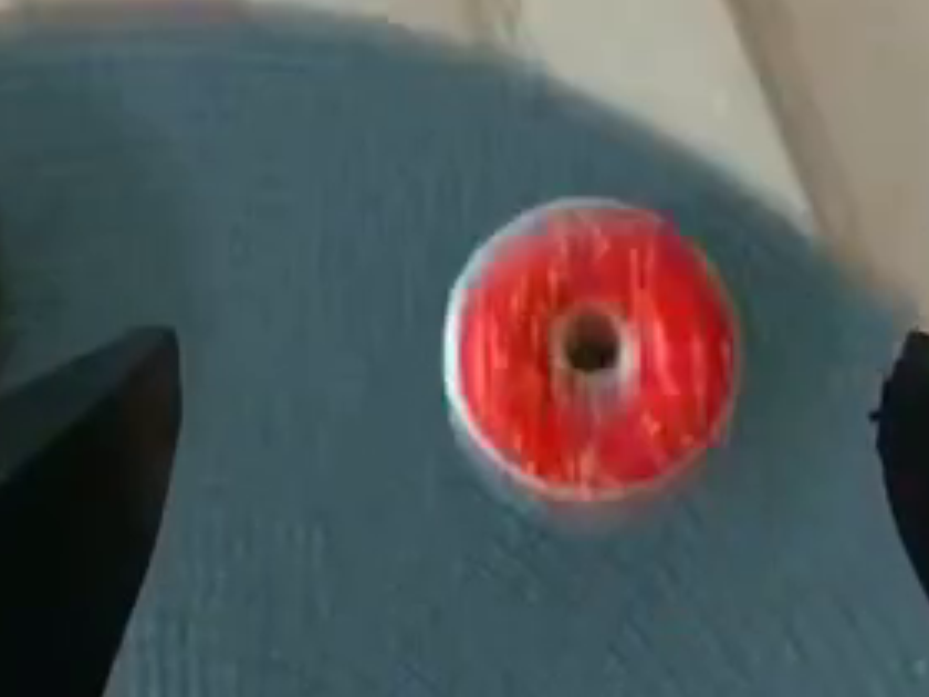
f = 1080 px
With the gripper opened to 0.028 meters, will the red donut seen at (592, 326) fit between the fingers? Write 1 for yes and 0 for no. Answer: 0
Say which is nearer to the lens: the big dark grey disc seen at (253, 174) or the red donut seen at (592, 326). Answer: The red donut
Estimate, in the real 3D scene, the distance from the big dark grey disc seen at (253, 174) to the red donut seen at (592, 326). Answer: 0.07 meters
